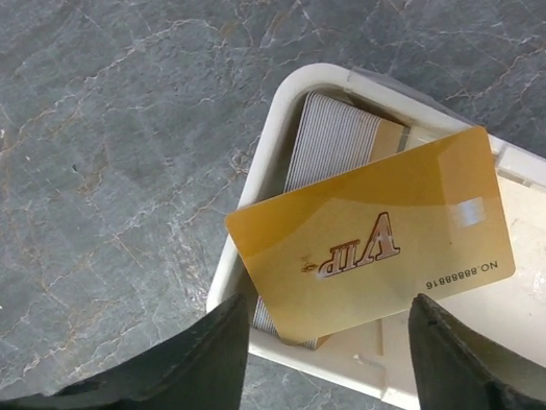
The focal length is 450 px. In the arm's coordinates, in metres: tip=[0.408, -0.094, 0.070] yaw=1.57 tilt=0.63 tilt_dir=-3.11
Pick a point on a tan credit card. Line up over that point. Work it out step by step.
Tan credit card: pixel (386, 234)
Where the gripper would land: (328, 296)
Offset right in the image ≈ 0.019 m
Offset up in the image ≈ 0.022 m
Image right, in the arm's axes = (cos(yaw), sin(yaw)) = (cos(1.57), sin(1.57)) = (0.001, 1.000)
Image up, in the arm's axes = (-sin(yaw), cos(yaw)) = (-1.000, 0.001)
Move = offset right * image right + offset up * image up = 0.019 * (0.001, 1.000) + 0.022 * (-1.000, 0.001) = (-0.022, 0.019) m
Goal = tip + move = (0.408, -0.094) + (-0.022, 0.019) = (0.386, -0.075) m
Distance to move = sqrt((-0.022)^2 + 0.019^2) = 0.029 m
Lined up to begin with (within 0.02 m)? 0.029 >= 0.02, so no
